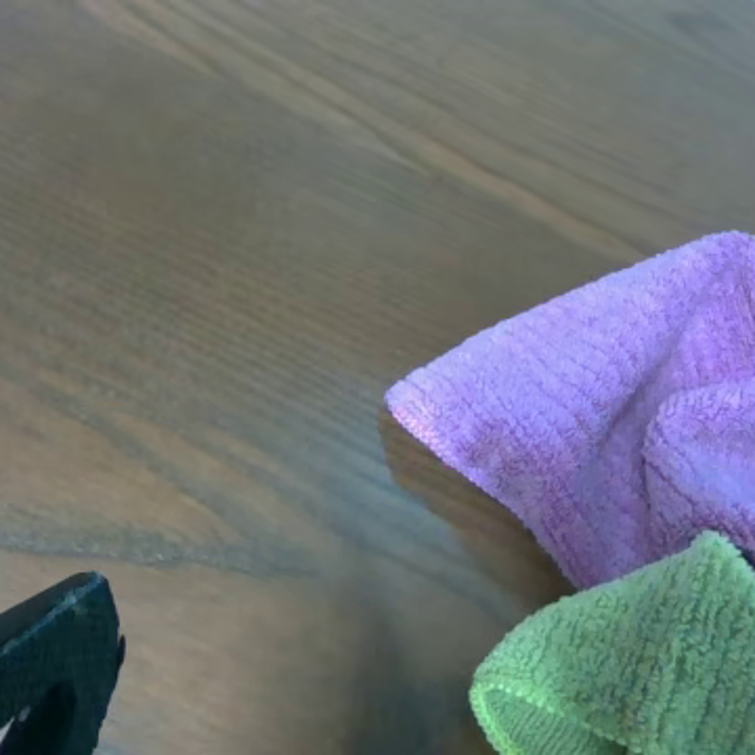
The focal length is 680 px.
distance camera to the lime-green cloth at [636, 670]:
14.4 centimeters.
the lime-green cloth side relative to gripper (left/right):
Right.
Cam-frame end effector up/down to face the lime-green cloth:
Down.
